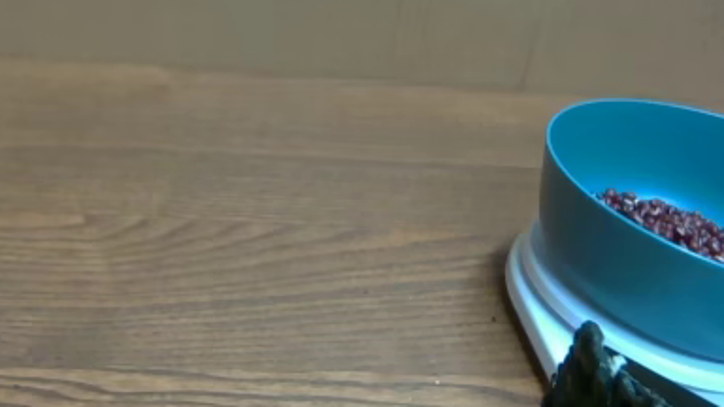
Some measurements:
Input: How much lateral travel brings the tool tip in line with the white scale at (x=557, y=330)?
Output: 5.6 inches right
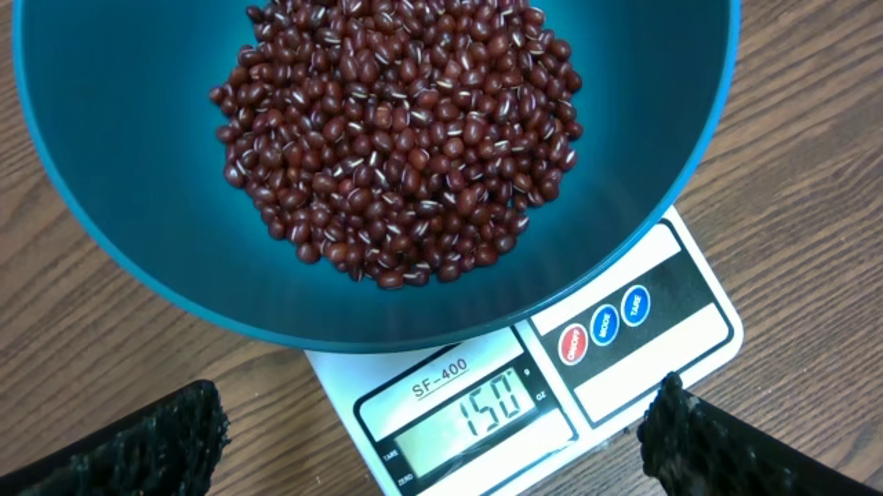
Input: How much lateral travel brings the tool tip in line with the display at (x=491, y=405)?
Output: 0.7 inches right
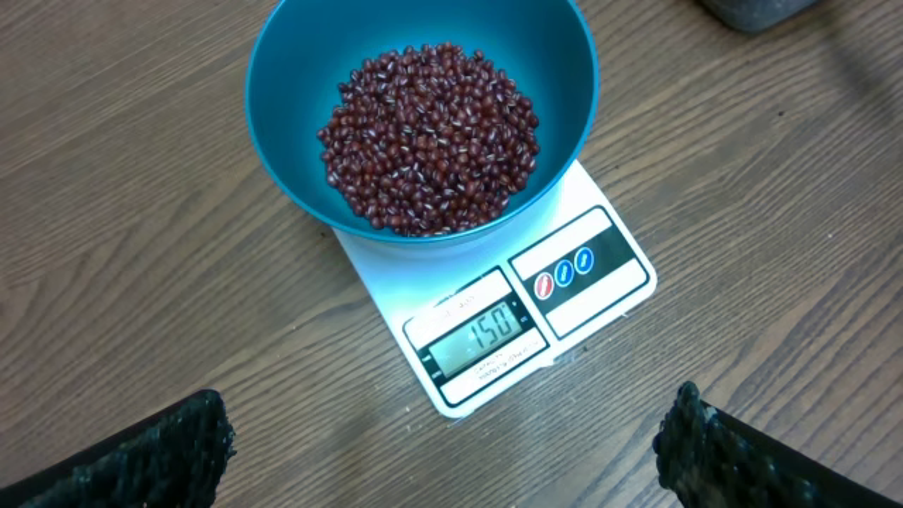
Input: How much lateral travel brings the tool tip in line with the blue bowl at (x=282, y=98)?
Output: 3.5 inches left
